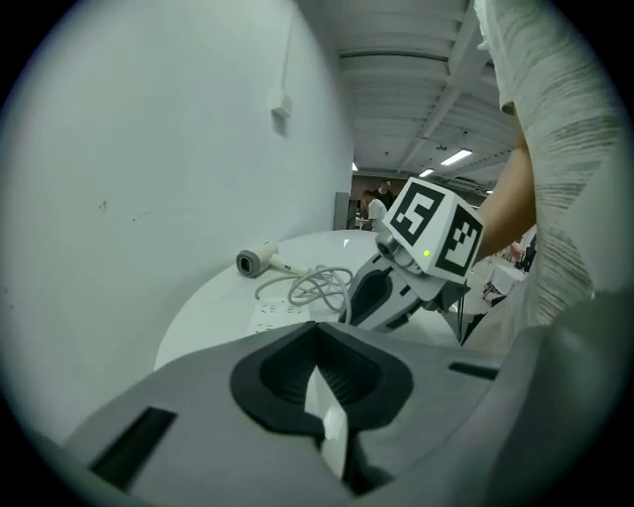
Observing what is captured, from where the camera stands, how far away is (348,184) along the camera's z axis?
7.081 ft

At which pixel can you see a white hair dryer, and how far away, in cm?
[256, 260], 35.3 cm

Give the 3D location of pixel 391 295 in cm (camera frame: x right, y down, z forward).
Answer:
(8.0, 4.7, 14.6)

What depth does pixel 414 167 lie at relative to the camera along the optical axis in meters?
4.297

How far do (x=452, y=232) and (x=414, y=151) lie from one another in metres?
5.068

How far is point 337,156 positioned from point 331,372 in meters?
1.648

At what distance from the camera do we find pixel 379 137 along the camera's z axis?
10.335ft

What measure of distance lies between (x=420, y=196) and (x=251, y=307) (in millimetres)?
316

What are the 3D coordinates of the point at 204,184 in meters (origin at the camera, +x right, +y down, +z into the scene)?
(-0.278, -0.167, 0.302)

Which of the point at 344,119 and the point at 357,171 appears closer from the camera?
the point at 344,119

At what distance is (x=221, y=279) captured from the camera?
1.140 feet

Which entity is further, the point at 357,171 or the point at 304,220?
the point at 357,171

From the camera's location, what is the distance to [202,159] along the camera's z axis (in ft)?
0.907

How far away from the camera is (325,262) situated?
489mm

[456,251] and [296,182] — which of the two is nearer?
[456,251]

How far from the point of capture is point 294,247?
0.634 metres

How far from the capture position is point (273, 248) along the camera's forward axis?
43.0 cm

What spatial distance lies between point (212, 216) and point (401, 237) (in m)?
0.424
